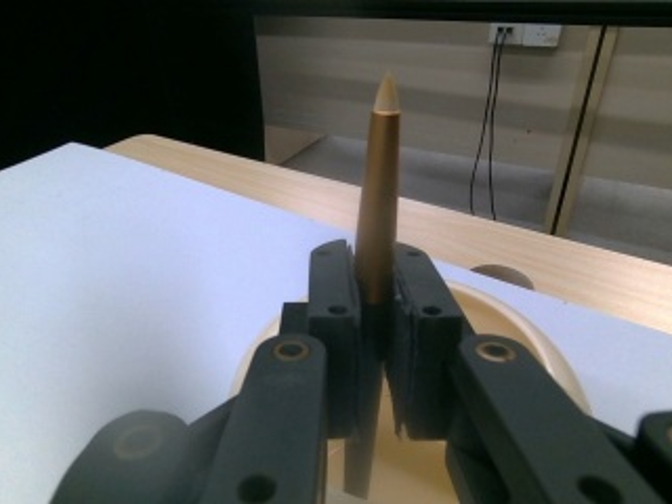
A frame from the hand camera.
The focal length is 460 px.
how far away is point (225, 309) from the camera in this shot
11.8 in
Give me the range from the camera to point (43, 118).
38.0 in
Find the distance between the gold-handled brush at (379, 200) and the camera.
3.4 in
Is point (269, 135) nearer the camera than point (124, 345) is?
no
How much further away from here is point (166, 116) than point (61, 76)?
10.4 in
How much distance separates the camera from point (290, 99)?
68.3 in
